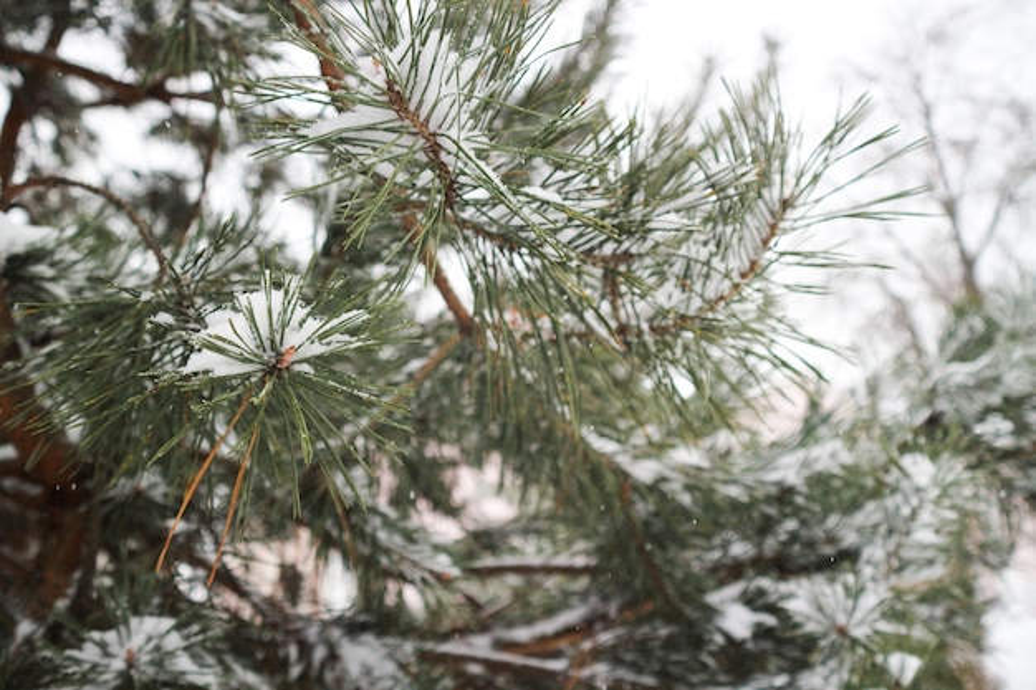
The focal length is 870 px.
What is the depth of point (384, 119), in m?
0.336
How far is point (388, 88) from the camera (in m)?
0.326
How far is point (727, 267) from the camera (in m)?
0.455
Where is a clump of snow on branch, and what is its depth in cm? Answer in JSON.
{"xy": [270, 333], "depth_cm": 31.5}
